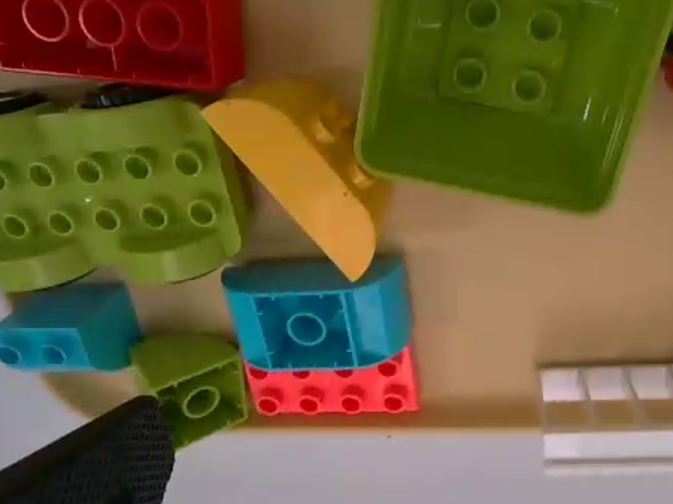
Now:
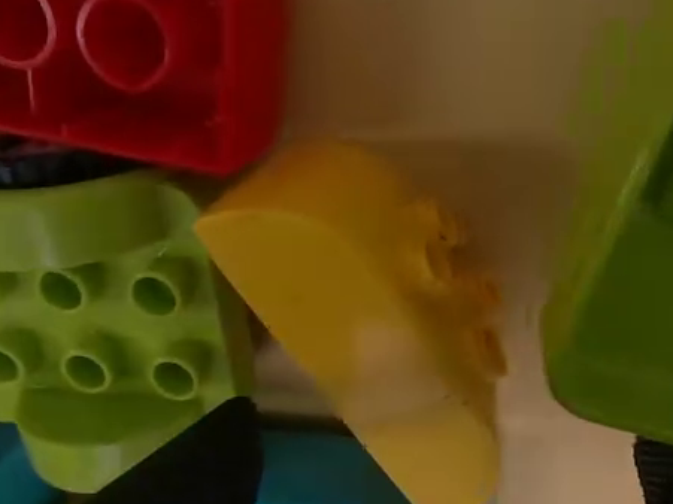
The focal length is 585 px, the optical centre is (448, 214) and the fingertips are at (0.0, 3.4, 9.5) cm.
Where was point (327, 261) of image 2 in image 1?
[271, 122]
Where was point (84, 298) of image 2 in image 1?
[149, 170]
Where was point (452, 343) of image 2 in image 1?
[345, 169]
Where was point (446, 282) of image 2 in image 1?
[338, 139]
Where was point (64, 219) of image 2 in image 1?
[138, 120]
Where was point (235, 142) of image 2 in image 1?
[218, 69]
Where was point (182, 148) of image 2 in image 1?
[193, 78]
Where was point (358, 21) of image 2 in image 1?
[281, 5]
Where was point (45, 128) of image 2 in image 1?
[123, 76]
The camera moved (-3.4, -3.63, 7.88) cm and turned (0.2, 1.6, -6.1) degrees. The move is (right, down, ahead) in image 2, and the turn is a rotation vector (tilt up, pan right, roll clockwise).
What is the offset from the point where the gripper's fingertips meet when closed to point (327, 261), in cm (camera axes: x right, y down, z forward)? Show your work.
Same point in image 1: (271, 122)
Lens distortion: small
With the camera's turn undone = (271, 122) rotated by (-0.2, -1.6, 6.1) degrees = (264, 104)
Shift in y = 104 − 261 = -157 px
Pixels from centre = 104 − 214 = -110 px
Depth = (focal length × move down − pixels from centre × move ahead) / shift = (585 × (-3.63) − (-110) × 7.88) / (-157) = (-2123.55 − (-866.8)) / (-157) = -1256.75 / (-157) = 8.0 cm
Right of the camera = (x − centre x) × depth / focal length = (327 − 448) × 8.0 / 585 = -1.7 cm
Down from the camera = (y − centre y) × depth / focal length = (261 − 214) × 8.0 / 585 = 0.6 cm
Offset = (right, down, depth) − fingertips = (-1.7, 0.6, 8.0) − (0.0, 3.4, 9.5) = (-1.7, -2.8, -1.5) cm
Between the fingers? no
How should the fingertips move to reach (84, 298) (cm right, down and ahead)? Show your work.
Same point in image 1: (149, 170)
Lens distortion: small
With the camera's turn undone = (149, 170) rotated by (-0.2, -1.6, 6.1) degrees = (135, 139)
Shift in y = 139 − 298 = -159 px
Pixels from centre = 139 − 214 = -75 px
Depth = (focal length × move down − pixels from centre × move ahead) / shift = (585 × (-3.63) − (-75) × 7.88) / (-159) = (-2123.55 − (-591)) / (-159) = -1532.55 / (-159) = 9.6 cm
Right of the camera = (x − centre x) × depth / focal length = (84 − 448) × 9.6 / 585 = -6.0 cm
Down from the camera = (y − centre y) × depth / focal length = (298 − 214) × 9.6 / 585 = 1.4 cm
Offset = (right, down, depth) − fingertips = (-6.0, 1.4, 9.6) − (0.0, 3.4, 9.5) = (-6.0, -2.0, 0.1) cm
Between the fingers? no
